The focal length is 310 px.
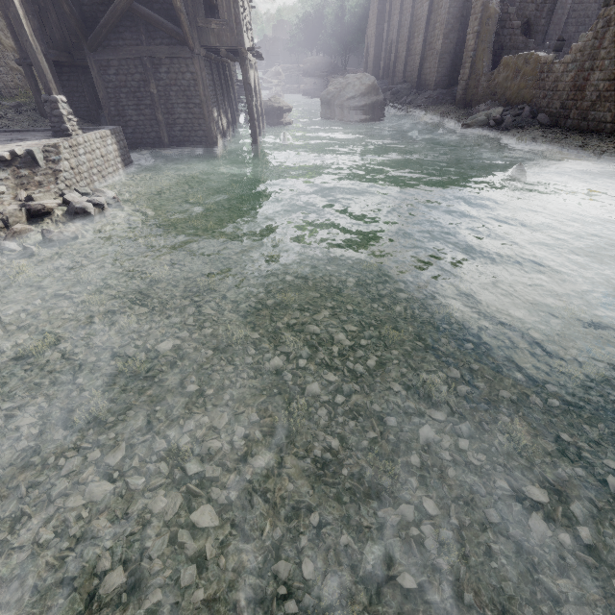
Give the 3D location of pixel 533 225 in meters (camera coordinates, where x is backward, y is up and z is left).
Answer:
(-9.41, 2.52, -6.93)

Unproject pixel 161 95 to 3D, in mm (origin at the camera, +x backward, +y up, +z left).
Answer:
(-15633, 10772, 7401)

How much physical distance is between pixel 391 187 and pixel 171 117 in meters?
12.3

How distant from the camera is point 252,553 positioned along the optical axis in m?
2.89

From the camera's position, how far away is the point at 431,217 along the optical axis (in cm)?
1006

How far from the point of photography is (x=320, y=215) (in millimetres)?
10203

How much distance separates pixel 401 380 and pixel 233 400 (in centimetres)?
247

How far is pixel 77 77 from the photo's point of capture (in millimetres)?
18781

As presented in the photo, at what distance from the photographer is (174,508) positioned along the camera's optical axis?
3.15 metres

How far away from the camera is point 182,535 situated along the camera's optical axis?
297 centimetres

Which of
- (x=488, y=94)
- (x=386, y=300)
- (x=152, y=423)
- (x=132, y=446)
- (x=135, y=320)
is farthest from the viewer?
(x=488, y=94)

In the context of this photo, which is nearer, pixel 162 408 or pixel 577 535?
pixel 577 535

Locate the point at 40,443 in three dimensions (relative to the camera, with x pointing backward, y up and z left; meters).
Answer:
(-3.68, -1.63, 3.19)

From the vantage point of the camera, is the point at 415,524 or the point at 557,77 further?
the point at 557,77

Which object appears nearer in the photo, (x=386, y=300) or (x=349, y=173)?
(x=386, y=300)

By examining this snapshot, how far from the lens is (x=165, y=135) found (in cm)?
1653

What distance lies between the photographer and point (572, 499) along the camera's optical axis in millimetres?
3322

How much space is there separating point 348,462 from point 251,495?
3.74 feet

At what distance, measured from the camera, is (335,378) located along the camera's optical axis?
463cm

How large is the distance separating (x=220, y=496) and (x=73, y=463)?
173cm

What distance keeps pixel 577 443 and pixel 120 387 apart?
19.9ft

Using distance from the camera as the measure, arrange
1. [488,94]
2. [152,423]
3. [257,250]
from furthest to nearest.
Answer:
[488,94] → [257,250] → [152,423]

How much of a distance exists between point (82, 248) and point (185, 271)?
295cm
